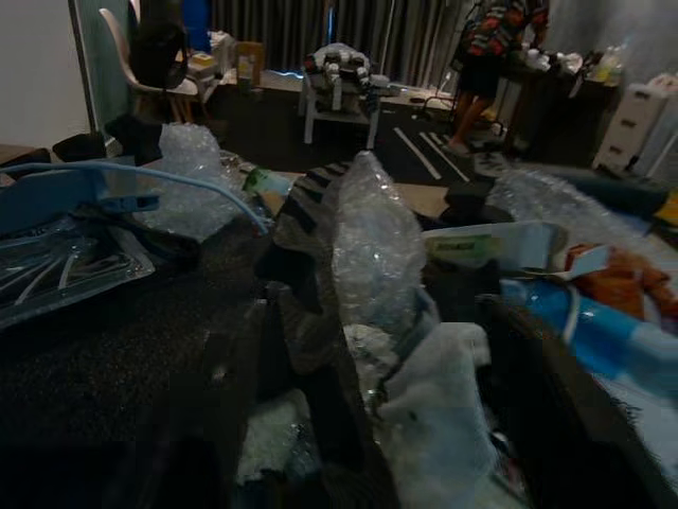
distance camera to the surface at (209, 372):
0.077 m
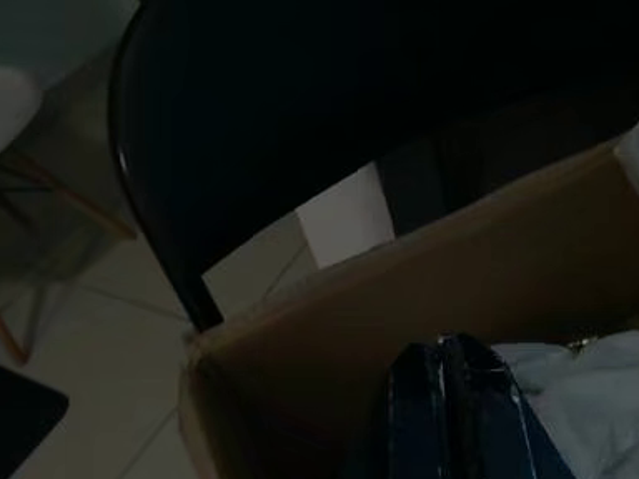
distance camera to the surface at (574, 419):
0.341 m
